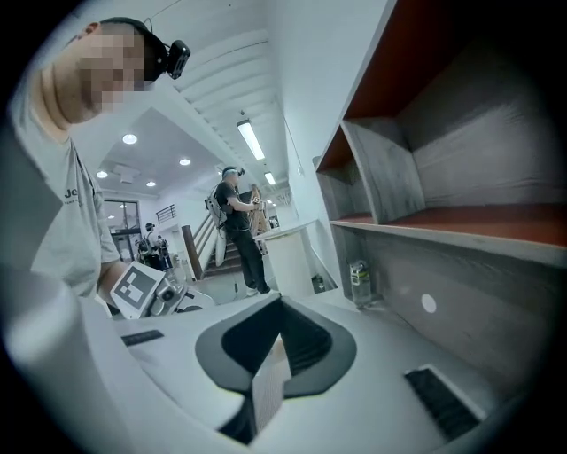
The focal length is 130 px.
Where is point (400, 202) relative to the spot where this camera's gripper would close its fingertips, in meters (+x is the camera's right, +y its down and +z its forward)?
(0.216, -0.092, 0.085)

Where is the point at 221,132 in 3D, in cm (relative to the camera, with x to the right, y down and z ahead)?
(-104.8, -157.3, 189.6)

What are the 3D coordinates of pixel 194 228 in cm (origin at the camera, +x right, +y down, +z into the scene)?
(-223.5, 9.8, 299.5)

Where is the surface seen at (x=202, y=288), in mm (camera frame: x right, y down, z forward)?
(-1527, 1215, 2152)

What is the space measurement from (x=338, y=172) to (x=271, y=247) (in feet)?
2.230

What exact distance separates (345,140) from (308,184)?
114.2cm

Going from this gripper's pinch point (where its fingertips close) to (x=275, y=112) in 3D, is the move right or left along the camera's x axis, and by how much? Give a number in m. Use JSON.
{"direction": "left", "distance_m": 0.123}

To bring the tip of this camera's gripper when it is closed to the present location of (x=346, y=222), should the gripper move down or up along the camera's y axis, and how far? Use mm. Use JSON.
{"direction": "up", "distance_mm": 59}

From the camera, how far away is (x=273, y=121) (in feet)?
6.525

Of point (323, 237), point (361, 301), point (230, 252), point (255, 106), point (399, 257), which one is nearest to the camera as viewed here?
point (399, 257)

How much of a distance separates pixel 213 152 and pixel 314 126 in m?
2.144

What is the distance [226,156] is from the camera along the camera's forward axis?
2356mm

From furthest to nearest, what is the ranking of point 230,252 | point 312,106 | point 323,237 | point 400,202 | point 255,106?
1. point 230,252
2. point 255,106
3. point 323,237
4. point 312,106
5. point 400,202

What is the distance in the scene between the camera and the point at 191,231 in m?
2.826

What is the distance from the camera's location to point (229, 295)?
5.692ft

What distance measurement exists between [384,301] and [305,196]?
63.50 inches

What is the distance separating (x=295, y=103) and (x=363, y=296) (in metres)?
1.293

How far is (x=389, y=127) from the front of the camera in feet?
0.611

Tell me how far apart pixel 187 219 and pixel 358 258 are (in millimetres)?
3504

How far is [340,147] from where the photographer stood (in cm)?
31.8

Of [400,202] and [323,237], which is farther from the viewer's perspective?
[323,237]

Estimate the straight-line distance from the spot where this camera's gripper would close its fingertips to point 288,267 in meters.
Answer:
0.890

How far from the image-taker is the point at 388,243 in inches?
13.42

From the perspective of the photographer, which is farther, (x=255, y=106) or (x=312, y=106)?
(x=255, y=106)

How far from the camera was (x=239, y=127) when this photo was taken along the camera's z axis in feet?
4.982

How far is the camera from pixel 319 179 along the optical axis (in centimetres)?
49.8

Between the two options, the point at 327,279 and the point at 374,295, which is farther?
the point at 327,279
